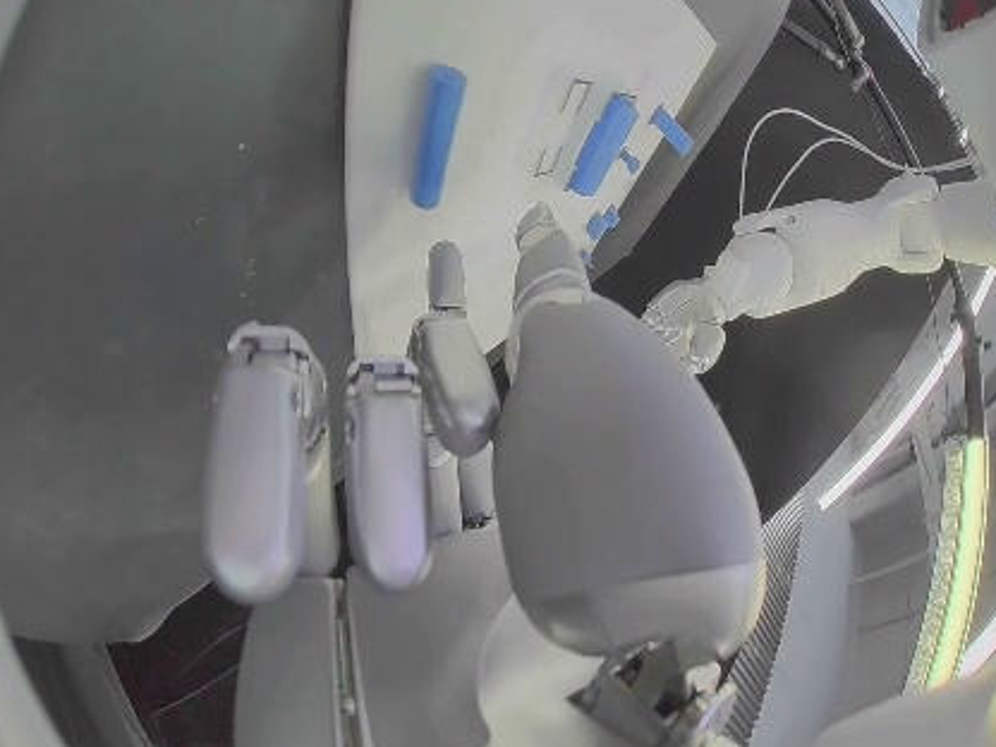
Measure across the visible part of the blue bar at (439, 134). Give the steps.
Physical size ≈ 5.0 cm
Edges: (429, 210), (448, 67)
Apparent size = sqrt((448 - 429)^2 + (210 - 67)^2) = 144 px
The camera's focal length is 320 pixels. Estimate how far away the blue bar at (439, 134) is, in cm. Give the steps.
Distance = focal length * physical size / apparent size = 320 * 5.0 / 144 = 11.1 cm
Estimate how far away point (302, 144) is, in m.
0.092
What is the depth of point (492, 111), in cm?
14.3
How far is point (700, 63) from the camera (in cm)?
27.2
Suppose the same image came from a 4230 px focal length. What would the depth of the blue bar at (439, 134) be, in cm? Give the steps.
Distance = focal length * physical size / apparent size = 4230 * 5.0 / 144 = 146.9 cm
